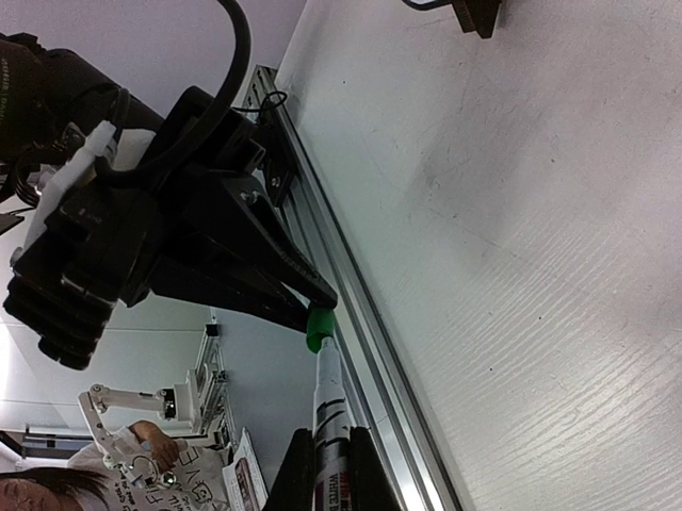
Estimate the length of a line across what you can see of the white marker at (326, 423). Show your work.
Actual size ≈ 1.0 cm
Edges: (313, 423), (351, 423)
Size in the image = 351 - 313 = 38 px
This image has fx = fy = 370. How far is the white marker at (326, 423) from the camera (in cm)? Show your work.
Distance = focal length * actual size / size in the image = 370 * 1.0 / 38 = 9.7 cm
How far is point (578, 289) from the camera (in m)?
0.154
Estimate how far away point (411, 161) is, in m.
0.272
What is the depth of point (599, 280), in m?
0.143
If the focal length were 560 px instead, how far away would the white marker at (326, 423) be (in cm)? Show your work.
Distance = focal length * actual size / size in the image = 560 * 1.0 / 38 = 14.7 cm
